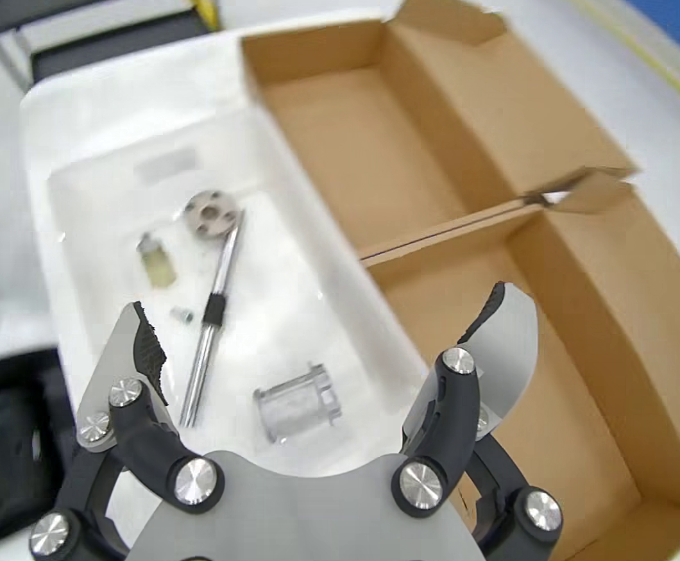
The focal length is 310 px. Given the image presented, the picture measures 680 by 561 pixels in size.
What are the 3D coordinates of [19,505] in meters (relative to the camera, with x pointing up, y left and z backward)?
(-0.407, 0.572, -0.477)

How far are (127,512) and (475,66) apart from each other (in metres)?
0.66

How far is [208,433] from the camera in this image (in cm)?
26.6

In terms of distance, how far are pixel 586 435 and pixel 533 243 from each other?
208mm

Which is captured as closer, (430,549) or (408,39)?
(430,549)

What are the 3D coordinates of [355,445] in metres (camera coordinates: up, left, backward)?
(-0.152, -0.011, -0.285)

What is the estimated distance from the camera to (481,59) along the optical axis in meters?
0.47

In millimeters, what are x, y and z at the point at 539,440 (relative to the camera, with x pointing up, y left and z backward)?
(-160, -197, -308)

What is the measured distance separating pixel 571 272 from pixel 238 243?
1.172 feet

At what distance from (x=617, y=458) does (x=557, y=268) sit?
0.679ft

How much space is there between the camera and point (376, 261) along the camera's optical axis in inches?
10.85

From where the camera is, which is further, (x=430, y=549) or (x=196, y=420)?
(x=196, y=420)

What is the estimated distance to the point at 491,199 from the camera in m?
0.37

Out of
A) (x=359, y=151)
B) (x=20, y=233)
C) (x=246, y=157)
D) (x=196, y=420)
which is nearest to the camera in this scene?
(x=196, y=420)

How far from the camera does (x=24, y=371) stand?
0.53 metres

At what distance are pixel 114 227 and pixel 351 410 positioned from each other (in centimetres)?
31.0

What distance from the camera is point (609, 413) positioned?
32.1 centimetres

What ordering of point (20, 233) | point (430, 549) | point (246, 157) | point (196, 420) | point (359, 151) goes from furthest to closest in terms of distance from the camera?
point (20, 233), point (359, 151), point (246, 157), point (196, 420), point (430, 549)

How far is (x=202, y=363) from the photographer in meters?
0.28

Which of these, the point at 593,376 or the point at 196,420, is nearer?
the point at 196,420

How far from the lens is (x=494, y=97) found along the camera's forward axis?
41.4cm

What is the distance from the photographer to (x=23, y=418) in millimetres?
529

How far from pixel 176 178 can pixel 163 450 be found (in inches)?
12.11
